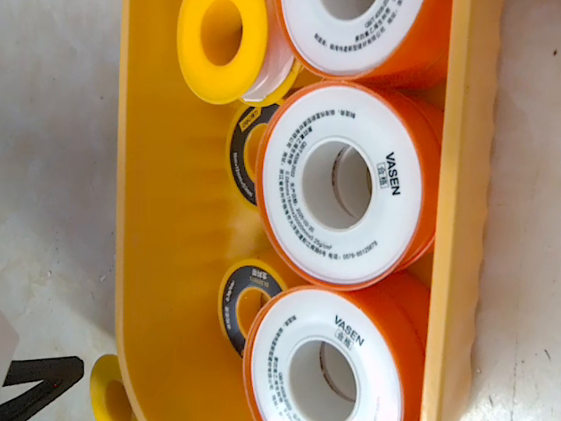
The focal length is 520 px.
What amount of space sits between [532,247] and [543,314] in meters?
0.025

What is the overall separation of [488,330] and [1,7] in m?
0.446

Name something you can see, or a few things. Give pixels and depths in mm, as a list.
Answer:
- boxed yellow roll (219,33): 249 mm

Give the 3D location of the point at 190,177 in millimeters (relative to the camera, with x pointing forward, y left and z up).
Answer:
(280, 42, 16)

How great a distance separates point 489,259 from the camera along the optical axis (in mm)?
207

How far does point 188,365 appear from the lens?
0.283 metres

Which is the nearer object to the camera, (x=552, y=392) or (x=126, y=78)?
(x=552, y=392)

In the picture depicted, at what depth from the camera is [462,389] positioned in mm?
199

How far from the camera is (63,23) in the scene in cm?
40.9

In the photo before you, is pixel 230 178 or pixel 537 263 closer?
pixel 537 263

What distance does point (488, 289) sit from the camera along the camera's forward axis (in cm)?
20.9

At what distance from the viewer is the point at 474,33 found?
0.483 ft

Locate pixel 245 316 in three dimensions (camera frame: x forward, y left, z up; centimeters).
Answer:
(28.6, 1.5, -5.1)

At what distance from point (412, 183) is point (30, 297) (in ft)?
1.275

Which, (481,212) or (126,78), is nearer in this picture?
(481,212)

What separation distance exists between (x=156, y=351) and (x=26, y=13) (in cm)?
29.2

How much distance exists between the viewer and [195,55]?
0.252 meters

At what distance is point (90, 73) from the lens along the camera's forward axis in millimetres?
392
